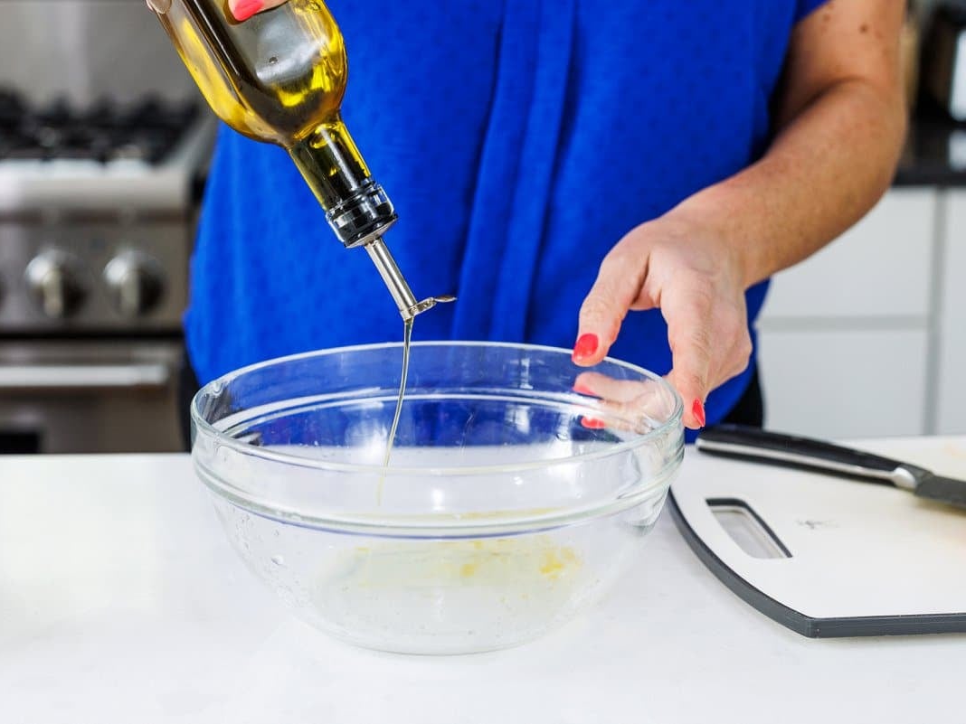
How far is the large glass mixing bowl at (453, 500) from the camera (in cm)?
60.6
